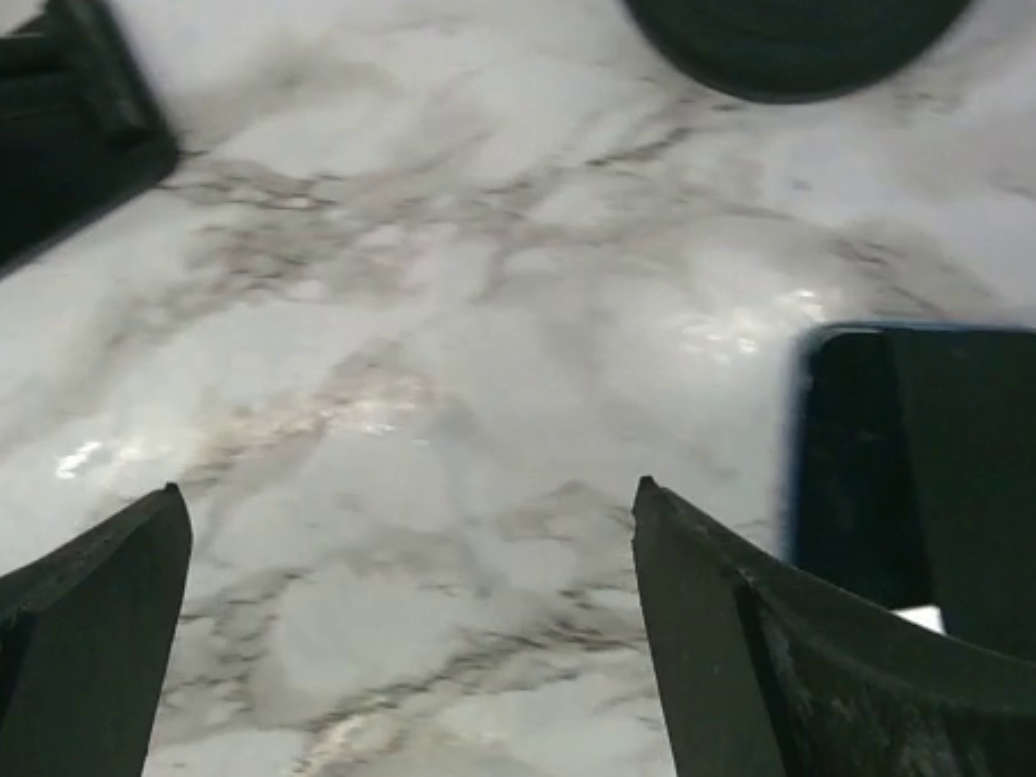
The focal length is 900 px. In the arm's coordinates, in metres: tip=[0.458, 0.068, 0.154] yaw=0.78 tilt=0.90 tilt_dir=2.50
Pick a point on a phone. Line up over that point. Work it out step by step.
Phone: pixel (927, 422)
Spot straight below the gripper: (510, 459)
Gap right in the image ≈ 0.121 m
Gap up in the image ≈ 0.010 m
Image right, in the arm's axes = (cos(yaw), sin(yaw)) = (cos(0.78), sin(0.78)) = (0.711, 0.703)
Image up, in the arm's axes = (-sin(yaw), cos(yaw)) = (-0.703, 0.711)
Move = gap right * image right + gap up * image up = 0.121 * (0.711, 0.703) + 0.010 * (-0.703, 0.711) = (0.079, 0.092) m
New position = tip + move = (0.458, 0.068) + (0.079, 0.092) = (0.537, 0.160) m
Distance to move = sqrt(0.079^2 + 0.092^2) = 0.121 m
Lined up before the move (within 0.02 m)? 0.121 >= 0.02, so no
